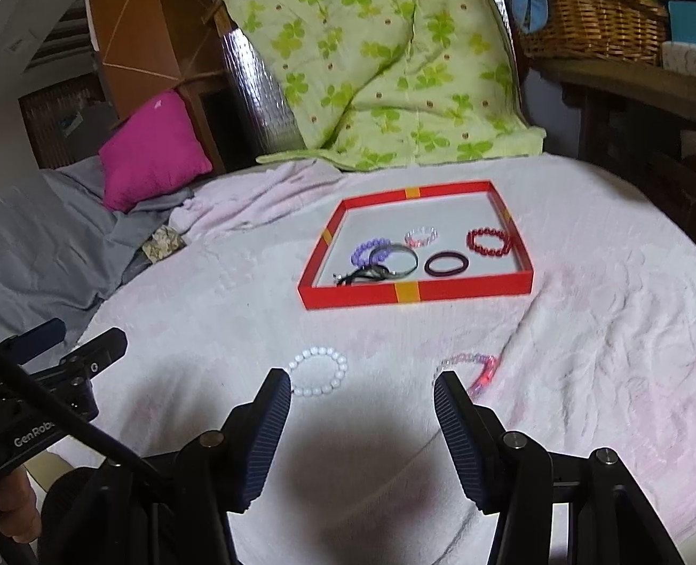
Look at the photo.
Query: How big is the depth gap between the spot at pixel (426, 94) and the spot at pixel (601, 192) (cm)?
Result: 37.5 cm
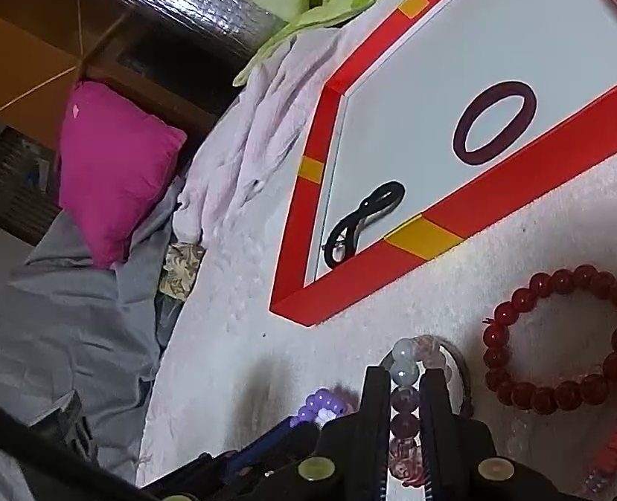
Query: How big is the depth gap between the spot at pixel (23, 90) and the spot at pixel (187, 285) (cm)?
Result: 20.6 cm
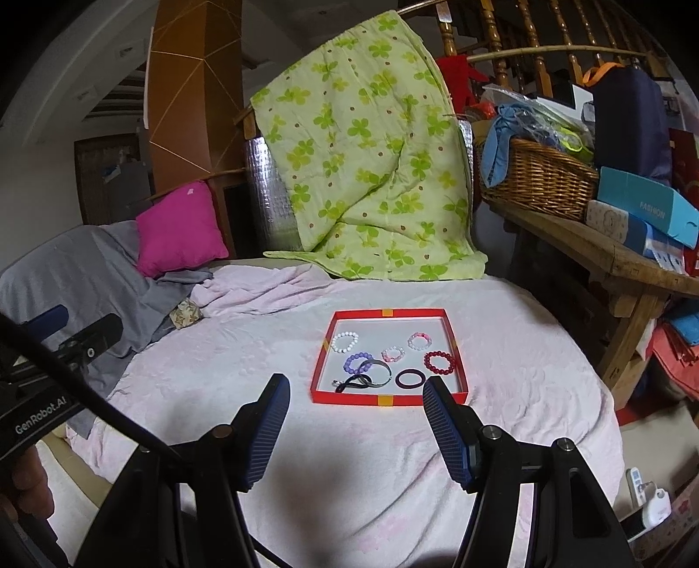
Query: How big is the depth gap between the spot at pixel (560, 240) and the spot at pixel (507, 411) (cm)?
Result: 12.8 cm
